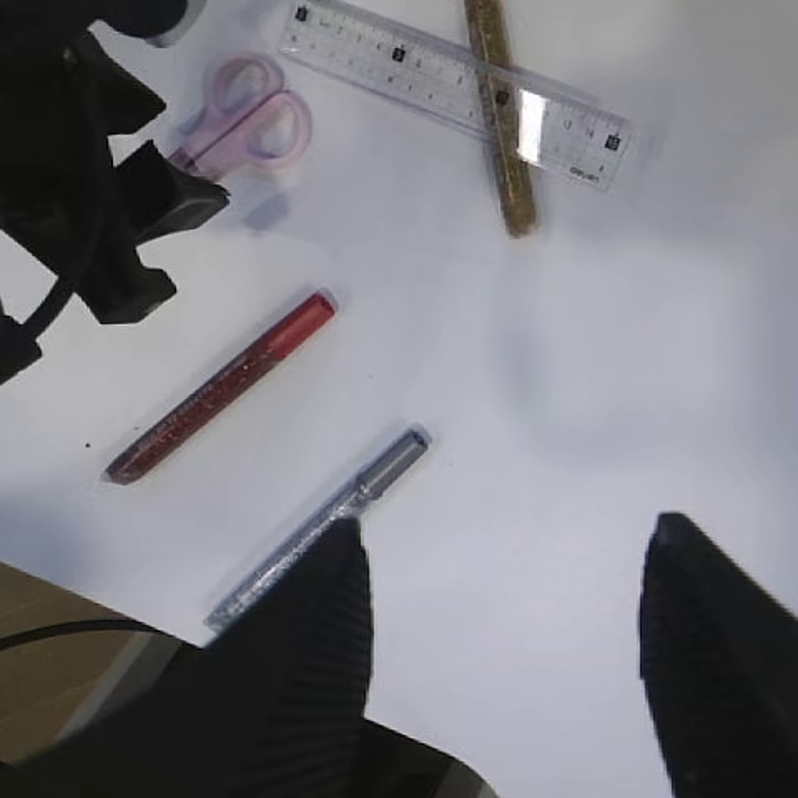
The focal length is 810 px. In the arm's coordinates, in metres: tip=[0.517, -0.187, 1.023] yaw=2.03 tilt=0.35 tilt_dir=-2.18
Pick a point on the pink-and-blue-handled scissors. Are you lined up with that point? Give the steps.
Pink-and-blue-handled scissors: pixel (248, 103)
Where the gripper would land: (583, 361)
Offset right in the picture ≈ -0.149 m
Offset up in the picture ≈ 0.111 m
Picture right, in the arm's axes = (cos(yaw), sin(yaw)) = (cos(2.03), sin(2.03)) = (-0.443, 0.896)
Picture up, in the arm's axes = (-sin(yaw), cos(yaw)) = (-0.896, -0.443)
Move = offset right * picture right + offset up * picture up = -0.149 * (-0.443, 0.896) + 0.111 * (-0.896, -0.443) = (-0.033, -0.183) m
Goal = tip + move = (0.517, -0.187) + (-0.033, -0.183) = (0.484, -0.370) m
Length of the move = sqrt((-0.033)^2 + (-0.183)^2) = 0.186 m
Lined up (within 0.02 m)? 0.186 >= 0.02, so no
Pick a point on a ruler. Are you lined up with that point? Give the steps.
Ruler: pixel (566, 137)
Where the gripper would land: (583, 361)
Offset right in the picture ≈ -0.008 m
Offset up in the picture ≈ 0.092 m
Picture right, in the arm's axes = (cos(yaw), sin(yaw)) = (cos(2.03), sin(2.03)) = (-0.443, 0.896)
Picture up, in the arm's axes = (-sin(yaw), cos(yaw)) = (-0.896, -0.443)
Move = offset right * picture right + offset up * picture up = -0.008 * (-0.443, 0.896) + 0.092 * (-0.896, -0.443) = (-0.079, -0.048) m
Goal = tip + move = (0.517, -0.187) + (-0.079, -0.048) = (0.438, -0.235) m
Length of the move = sqrt((-0.079)^2 + (-0.048)^2) = 0.092 m
Lined up (within 0.02 m)? 0.092 >= 0.02, so no
